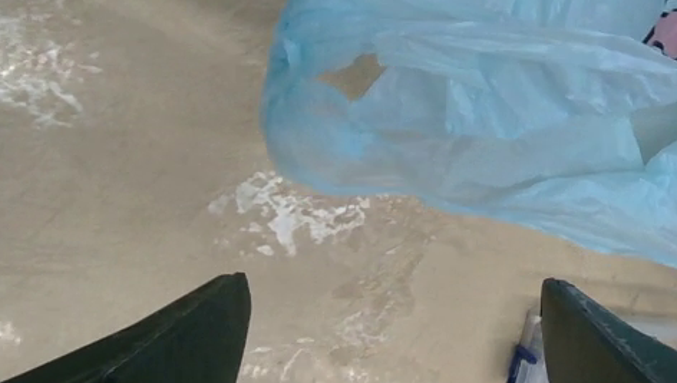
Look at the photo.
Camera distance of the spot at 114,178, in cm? Somewhere near 29.0 cm.
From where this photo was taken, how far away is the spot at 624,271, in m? Somewhere near 0.392 m.
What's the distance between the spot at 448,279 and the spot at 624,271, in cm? Roughly 13.5 cm.
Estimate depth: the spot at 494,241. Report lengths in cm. The camera is 35.4 cm from the spot at 494,241.
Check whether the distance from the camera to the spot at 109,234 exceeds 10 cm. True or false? true
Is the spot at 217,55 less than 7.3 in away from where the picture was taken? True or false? false
